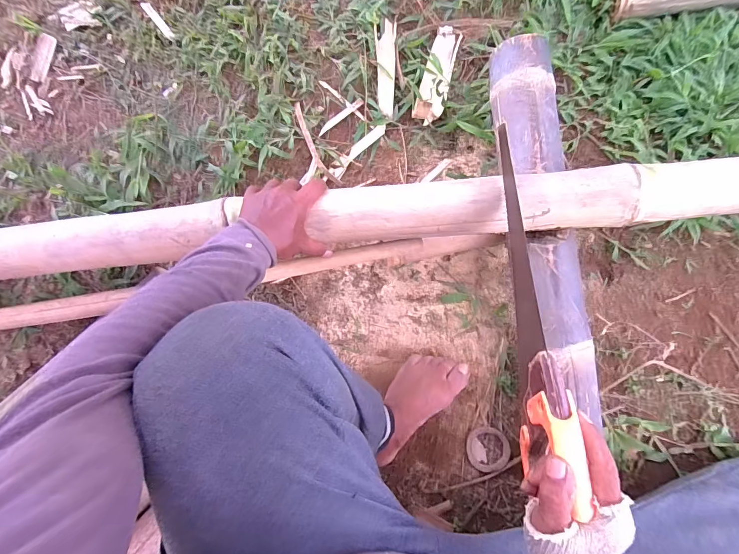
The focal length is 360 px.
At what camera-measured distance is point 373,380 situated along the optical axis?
0.636 metres

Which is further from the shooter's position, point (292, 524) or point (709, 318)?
point (709, 318)

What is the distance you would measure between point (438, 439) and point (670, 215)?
0.478 metres

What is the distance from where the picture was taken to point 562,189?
1.566 feet

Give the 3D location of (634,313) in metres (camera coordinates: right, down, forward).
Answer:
(0.478, 0.066, 0.651)

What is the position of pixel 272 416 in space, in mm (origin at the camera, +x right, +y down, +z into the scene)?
(-67, 97, 252)

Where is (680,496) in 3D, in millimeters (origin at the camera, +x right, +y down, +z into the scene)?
(423, 299, 492)

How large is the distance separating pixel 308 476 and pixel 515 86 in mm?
611

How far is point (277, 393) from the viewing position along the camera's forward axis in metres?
0.256

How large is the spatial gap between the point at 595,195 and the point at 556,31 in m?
0.510

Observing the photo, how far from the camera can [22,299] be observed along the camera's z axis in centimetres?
66.2

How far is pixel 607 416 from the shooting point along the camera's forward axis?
1.977 ft

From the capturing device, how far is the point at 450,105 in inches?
28.52

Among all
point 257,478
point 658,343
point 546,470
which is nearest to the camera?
point 257,478

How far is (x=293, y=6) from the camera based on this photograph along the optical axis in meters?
0.763

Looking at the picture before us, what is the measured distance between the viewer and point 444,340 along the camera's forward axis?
0.648 m

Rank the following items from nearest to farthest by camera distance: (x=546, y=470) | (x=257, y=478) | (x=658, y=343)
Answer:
(x=257, y=478) < (x=546, y=470) < (x=658, y=343)

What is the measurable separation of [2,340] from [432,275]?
2.553 feet

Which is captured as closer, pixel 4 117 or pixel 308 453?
pixel 308 453

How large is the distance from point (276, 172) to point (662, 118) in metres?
0.765

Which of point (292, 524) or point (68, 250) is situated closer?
point (292, 524)

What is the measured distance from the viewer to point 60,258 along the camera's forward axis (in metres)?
0.524

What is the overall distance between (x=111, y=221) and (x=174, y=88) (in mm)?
379
